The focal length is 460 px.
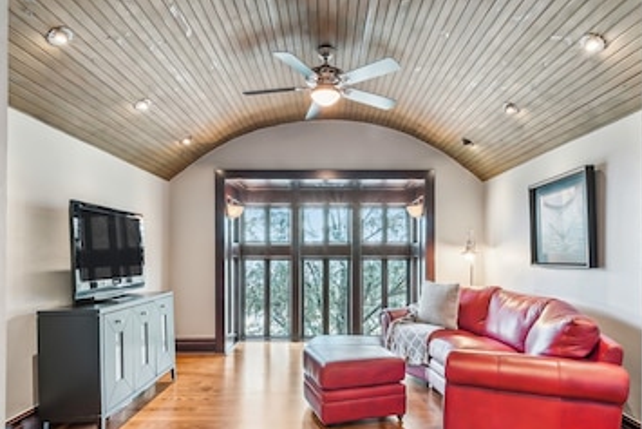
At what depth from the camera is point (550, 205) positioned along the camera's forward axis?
4410mm

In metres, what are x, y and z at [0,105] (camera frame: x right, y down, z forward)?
(-1.26, -0.41, 1.91)

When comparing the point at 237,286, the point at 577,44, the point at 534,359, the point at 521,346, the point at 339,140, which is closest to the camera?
the point at 534,359

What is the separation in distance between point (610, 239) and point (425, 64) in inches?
81.7

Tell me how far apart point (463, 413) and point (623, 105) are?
2.45 metres

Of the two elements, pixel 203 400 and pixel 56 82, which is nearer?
pixel 56 82

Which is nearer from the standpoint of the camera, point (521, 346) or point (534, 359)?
point (534, 359)

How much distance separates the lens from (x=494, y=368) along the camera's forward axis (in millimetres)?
2665

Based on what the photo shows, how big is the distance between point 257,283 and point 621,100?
224 inches

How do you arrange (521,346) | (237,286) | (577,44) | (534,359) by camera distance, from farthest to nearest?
(237,286), (521,346), (577,44), (534,359)

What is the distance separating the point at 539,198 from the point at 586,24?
204cm

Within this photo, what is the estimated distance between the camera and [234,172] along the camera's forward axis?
6358 millimetres

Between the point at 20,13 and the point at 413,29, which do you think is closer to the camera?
the point at 20,13

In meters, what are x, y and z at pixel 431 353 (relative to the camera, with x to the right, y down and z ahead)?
(1.07, 1.36, 4.27)

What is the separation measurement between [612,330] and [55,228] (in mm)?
4383

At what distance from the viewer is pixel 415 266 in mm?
7567

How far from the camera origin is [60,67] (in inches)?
129

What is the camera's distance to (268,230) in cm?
775

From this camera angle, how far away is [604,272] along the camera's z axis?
358 cm

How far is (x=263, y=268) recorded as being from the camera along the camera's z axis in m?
7.65

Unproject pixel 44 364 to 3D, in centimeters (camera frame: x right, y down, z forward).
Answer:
(-197, 109, 323)

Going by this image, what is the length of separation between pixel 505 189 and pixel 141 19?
4.29 m

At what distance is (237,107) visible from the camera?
5.32m
